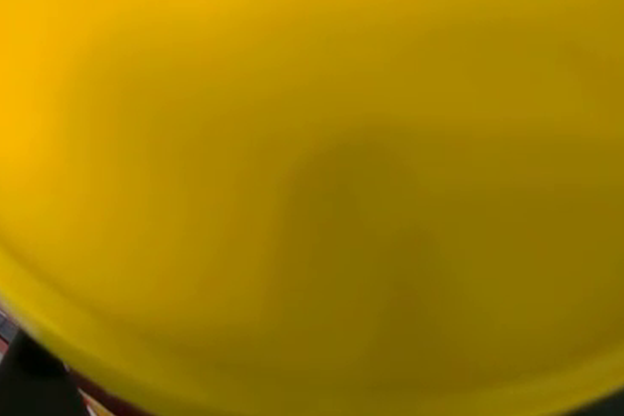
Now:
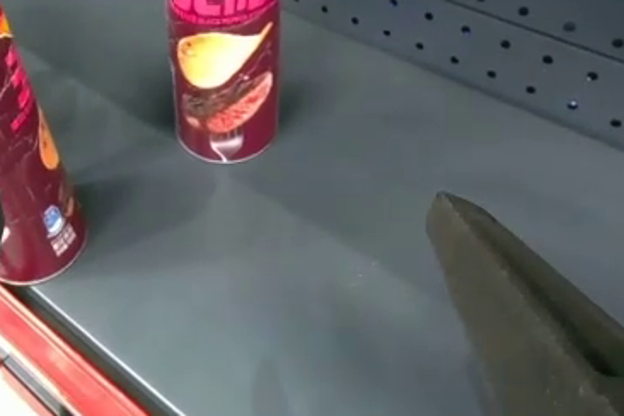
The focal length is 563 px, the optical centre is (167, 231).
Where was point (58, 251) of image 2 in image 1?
hidden
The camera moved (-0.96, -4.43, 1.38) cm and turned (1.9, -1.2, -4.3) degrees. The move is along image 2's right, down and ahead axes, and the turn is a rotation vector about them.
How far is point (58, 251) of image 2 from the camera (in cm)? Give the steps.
In image 1: hidden, so can't triangulate
Depth by eye ≈ 29.8 cm
